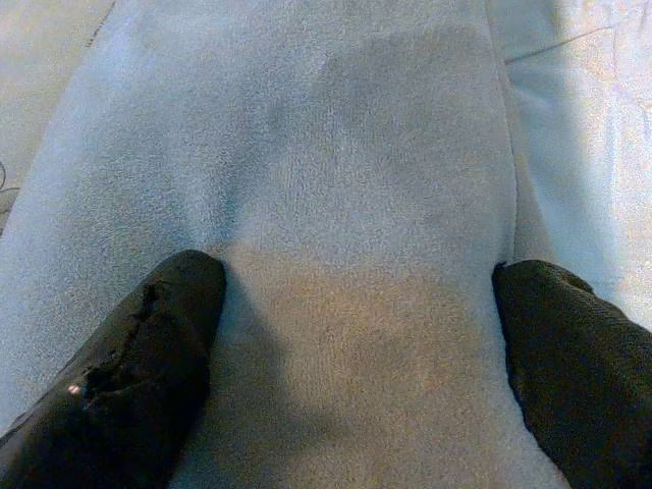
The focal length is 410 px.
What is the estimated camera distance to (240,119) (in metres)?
0.106

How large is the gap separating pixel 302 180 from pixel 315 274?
0.024 m

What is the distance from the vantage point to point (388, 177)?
0.099 metres

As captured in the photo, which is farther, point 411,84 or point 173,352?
point 411,84

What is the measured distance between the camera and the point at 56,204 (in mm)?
110

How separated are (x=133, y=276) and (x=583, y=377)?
0.096 metres

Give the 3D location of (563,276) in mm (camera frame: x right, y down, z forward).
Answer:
(51, 7, 89)

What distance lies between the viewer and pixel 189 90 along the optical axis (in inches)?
4.43

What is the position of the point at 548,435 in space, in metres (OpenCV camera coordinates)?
(0.041, 0.035, 0.075)

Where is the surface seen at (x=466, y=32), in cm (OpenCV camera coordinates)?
(3.9, -5.9, 11.5)

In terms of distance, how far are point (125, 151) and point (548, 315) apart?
10.9 cm

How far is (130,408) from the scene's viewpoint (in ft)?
0.193

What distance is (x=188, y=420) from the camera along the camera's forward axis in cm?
7.0

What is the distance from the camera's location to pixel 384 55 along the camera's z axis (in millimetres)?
108

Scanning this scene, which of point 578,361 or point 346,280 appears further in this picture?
point 346,280

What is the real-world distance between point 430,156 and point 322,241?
33mm

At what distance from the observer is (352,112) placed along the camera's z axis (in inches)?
4.06

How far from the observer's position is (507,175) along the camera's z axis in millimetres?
104

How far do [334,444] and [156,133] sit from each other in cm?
8.9

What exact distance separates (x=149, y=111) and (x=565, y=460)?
0.124 metres

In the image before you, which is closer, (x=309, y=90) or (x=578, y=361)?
(x=578, y=361)
